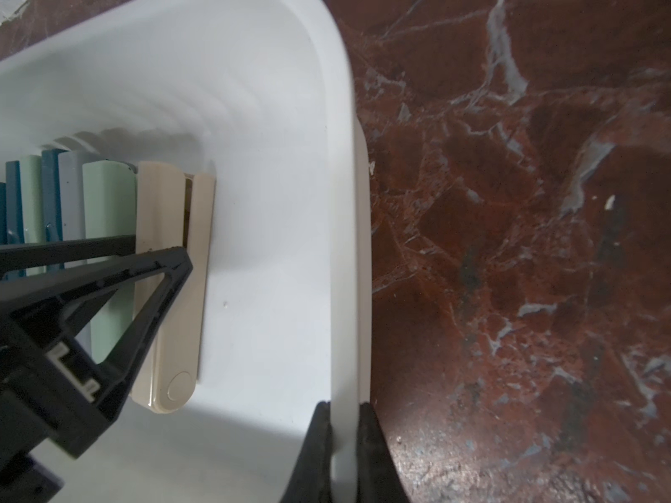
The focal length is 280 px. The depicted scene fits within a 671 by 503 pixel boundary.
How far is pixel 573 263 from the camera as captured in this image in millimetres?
118

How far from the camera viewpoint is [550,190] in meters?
0.121

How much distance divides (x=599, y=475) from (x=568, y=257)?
3.38 inches

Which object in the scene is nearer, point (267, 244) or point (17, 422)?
point (17, 422)

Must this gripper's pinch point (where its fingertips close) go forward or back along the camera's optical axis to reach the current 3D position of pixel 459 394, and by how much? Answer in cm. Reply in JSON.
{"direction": "forward", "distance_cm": 4.1}

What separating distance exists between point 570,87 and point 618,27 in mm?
25

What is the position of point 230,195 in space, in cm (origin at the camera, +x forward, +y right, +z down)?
(18.0, -6.6, -3.3)

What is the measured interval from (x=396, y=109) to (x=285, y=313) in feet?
0.395

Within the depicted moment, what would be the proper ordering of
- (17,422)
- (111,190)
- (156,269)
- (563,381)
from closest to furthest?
(17,422), (563,381), (156,269), (111,190)

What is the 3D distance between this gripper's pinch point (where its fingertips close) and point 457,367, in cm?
7.0

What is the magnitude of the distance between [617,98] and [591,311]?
0.081 meters

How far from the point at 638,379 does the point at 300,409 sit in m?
0.154

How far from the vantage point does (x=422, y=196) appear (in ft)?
0.464

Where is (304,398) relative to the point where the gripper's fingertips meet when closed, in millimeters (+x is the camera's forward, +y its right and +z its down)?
(65, -20, 26)

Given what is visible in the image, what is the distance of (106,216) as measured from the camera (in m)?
0.169

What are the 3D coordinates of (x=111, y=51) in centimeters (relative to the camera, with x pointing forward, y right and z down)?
(12.3, -9.5, -7.9)

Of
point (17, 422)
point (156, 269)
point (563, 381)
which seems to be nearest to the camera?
point (17, 422)

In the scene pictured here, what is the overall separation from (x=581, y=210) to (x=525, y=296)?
0.133 ft

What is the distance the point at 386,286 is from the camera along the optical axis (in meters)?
0.149

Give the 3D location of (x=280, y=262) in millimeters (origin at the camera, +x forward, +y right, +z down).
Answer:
(167, -32, 6)

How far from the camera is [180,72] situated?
0.438 ft

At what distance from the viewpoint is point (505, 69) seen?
0.416 ft

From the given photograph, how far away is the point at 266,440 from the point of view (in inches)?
6.68

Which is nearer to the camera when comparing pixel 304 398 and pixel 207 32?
pixel 207 32

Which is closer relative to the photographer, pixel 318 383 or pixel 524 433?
pixel 524 433

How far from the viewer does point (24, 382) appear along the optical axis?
3.89 inches

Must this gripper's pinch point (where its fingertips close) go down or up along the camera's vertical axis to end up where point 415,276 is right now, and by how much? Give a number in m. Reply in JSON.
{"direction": "up", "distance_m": 0.039}
